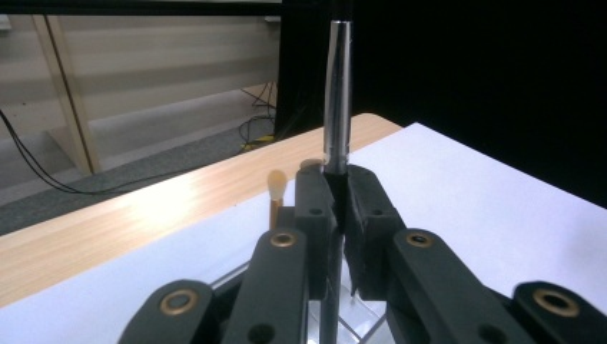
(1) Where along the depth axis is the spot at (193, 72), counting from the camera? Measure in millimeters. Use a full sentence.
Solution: The spot at (193, 72) lies at roughly 1434 mm from the camera.
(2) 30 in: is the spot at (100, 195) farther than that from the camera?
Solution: Yes
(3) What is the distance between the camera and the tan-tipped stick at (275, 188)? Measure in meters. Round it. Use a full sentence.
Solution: Measured from the camera, the tan-tipped stick at (275, 188) is 0.15 m away.
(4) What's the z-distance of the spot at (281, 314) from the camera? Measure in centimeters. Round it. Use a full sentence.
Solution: The spot at (281, 314) is at a depth of 5 cm.
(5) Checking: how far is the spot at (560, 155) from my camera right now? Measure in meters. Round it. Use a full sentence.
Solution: In this image, the depth of the spot at (560, 155) is roughly 0.86 m.
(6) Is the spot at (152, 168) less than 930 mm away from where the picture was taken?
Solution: No
